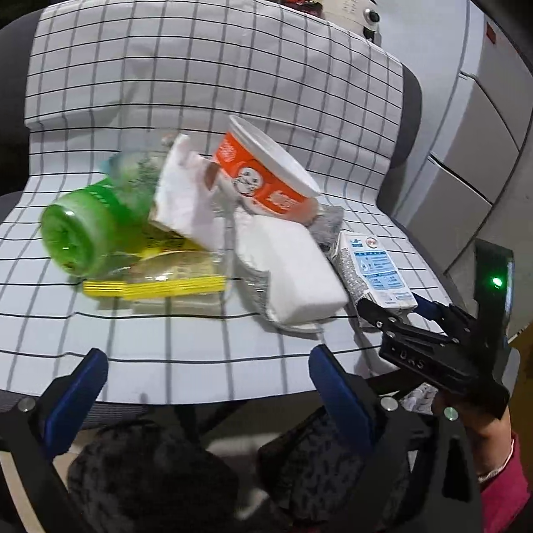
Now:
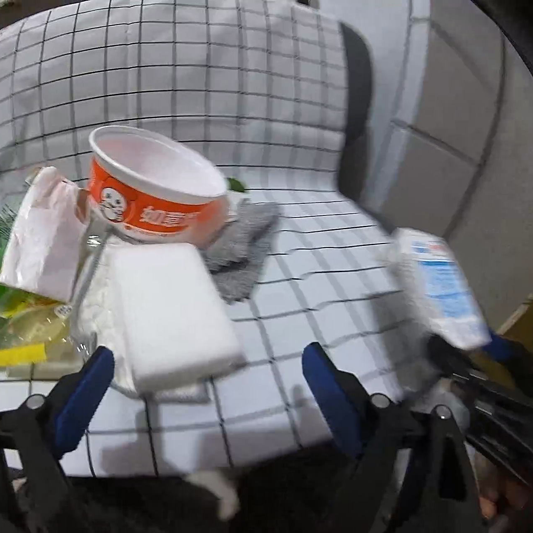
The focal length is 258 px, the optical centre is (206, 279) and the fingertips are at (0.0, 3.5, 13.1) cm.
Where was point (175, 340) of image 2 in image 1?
[317, 284]
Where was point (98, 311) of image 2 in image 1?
[251, 259]
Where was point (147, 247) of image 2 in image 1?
[276, 219]
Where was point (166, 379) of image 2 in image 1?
[309, 311]
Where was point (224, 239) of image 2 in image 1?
[316, 227]
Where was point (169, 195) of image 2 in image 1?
[296, 185]
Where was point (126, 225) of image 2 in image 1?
[254, 200]
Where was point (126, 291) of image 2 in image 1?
[277, 247]
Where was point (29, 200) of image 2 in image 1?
[175, 159]
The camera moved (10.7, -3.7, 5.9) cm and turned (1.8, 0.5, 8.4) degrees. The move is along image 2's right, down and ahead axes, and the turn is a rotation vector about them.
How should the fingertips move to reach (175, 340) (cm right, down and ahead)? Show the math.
Same point in image 1: (317, 284)
Lens distortion: too large to triangulate
Depth by eye ≈ 14.1 cm
Right of the camera = (x - centre x) × depth / focal length = (175 - 206) × 14.1 / 258 = -1.7 cm
Down from the camera = (y - centre y) × depth / focal length = (340 - 279) × 14.1 / 258 = 3.3 cm
From the fingertips = (right, down, depth) - fingertips = (-1.7, 3.3, 14.1) - (0.0, 3.5, 13.1) = (-1.7, -0.2, 1.0) cm
Between the fingers? maybe
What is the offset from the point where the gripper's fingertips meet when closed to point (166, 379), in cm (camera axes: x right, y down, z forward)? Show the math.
Same point in image 1: (309, 311)
Lens distortion: too large to triangulate
Depth by eye ≈ 13.8 cm
Right of the camera ≈ -2.3 cm
Down from the camera ≈ 5.7 cm
From the fingertips = (right, down, depth) - fingertips = (-2.3, 5.7, 13.8) - (0.0, 3.5, 13.1) = (-2.3, 2.2, 0.7) cm
Between the fingers? no
